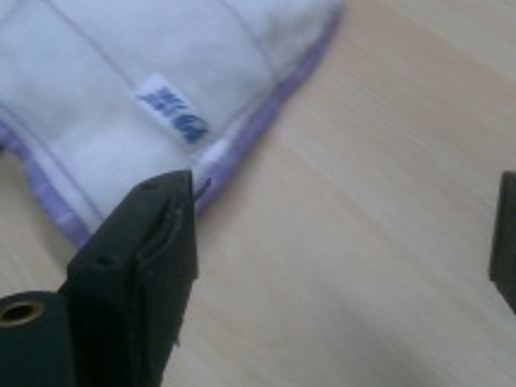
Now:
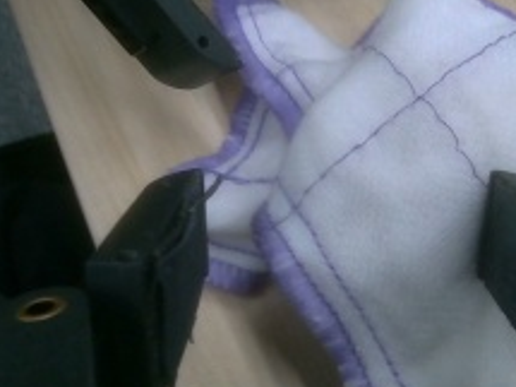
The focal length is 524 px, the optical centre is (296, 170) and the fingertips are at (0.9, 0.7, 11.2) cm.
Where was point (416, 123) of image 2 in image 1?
[29, 5]
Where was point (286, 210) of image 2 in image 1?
out of view
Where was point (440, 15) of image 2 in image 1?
out of view
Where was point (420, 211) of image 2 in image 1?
[35, 49]
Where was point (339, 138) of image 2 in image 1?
out of view
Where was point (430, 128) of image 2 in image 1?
[37, 5]
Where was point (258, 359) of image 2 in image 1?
out of view
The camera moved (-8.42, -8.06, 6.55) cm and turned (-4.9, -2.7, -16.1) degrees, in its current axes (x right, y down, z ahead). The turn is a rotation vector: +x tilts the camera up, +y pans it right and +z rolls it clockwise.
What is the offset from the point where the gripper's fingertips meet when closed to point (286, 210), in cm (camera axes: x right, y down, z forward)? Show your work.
Same point in image 1: out of view, so can't triangulate
Depth by eye ~ 11.8 cm
Right of the camera = (x - centre x) * depth / focal length = (286 - 296) * 11.8 / 524 = -0.2 cm
Down from the camera = (y - centre y) * depth / focal length = (210 - 170) * 11.8 / 524 = 0.9 cm
Offset = (right, down, depth) - fingertips = (-0.2, 0.9, 11.8) - (0.9, 0.7, 11.2) = (-1.1, 0.2, 0.6) cm
Would the fingertips close on that exact spot? yes
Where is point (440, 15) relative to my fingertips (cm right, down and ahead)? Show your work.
Same point in image 1: out of view, so can't triangulate
Depth by eye ~ 12.8 cm
Right of the camera = (x - centre x) * depth / focal length = (440 - 296) * 12.8 / 524 = 3.5 cm
Down from the camera = (y - centre y) * depth / focal length = (15 - 170) * 12.8 / 524 = -3.8 cm
Offset = (right, down, depth) - fingertips = (3.5, -3.8, 12.8) - (0.9, 0.7, 11.2) = (2.6, -4.5, 1.6) cm
Would the fingertips close on that exact spot? no
